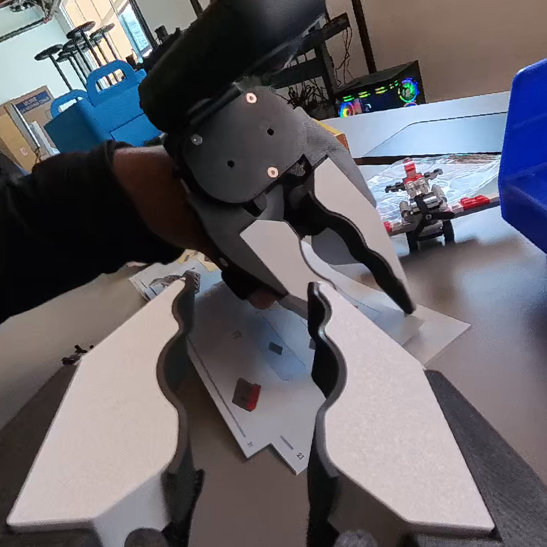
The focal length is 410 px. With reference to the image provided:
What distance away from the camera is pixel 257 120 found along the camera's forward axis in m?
0.232

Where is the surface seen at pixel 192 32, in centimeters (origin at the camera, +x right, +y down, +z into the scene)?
(-3.2, -8.9, 16.6)

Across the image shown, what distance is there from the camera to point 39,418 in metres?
0.074

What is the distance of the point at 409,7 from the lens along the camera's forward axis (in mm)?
2841

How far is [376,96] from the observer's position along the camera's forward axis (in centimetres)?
251.7

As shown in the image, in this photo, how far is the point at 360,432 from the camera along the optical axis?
76 mm

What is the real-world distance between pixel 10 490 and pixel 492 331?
0.751 feet

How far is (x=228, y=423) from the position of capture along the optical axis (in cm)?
23.6

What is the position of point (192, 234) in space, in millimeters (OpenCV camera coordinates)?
(-54, -22, 266)

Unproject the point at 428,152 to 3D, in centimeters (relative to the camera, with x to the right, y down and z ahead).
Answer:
(16.2, -12.4, 47.1)

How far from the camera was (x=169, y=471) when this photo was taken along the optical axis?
0.066 m

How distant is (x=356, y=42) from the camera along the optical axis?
3.070 metres

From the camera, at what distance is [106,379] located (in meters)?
0.084
